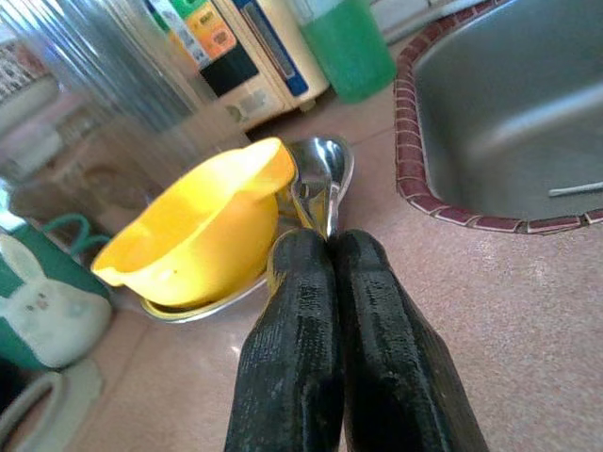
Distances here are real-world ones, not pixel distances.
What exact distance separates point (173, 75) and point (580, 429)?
324 millimetres

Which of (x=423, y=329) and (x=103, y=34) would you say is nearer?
(x=423, y=329)

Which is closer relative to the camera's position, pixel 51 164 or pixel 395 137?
pixel 395 137

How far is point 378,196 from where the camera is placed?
22.1cm

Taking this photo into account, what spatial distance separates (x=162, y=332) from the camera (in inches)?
9.69

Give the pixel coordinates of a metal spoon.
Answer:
(321,180)

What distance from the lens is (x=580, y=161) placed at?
35.2 centimetres

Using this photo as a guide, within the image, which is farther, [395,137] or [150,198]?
[150,198]

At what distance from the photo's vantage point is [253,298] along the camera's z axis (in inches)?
8.39

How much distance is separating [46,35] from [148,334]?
0.741 feet

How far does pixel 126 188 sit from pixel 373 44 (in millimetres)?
242

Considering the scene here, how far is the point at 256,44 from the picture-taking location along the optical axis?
0.331m

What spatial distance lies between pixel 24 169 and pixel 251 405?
1.055 ft

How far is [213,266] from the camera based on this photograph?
19.4 centimetres

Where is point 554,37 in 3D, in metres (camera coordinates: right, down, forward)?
(0.239, -0.179, 0.356)

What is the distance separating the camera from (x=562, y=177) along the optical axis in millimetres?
351

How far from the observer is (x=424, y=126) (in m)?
0.290

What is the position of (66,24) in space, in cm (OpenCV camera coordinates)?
(-17.0, -14.4, 27.0)
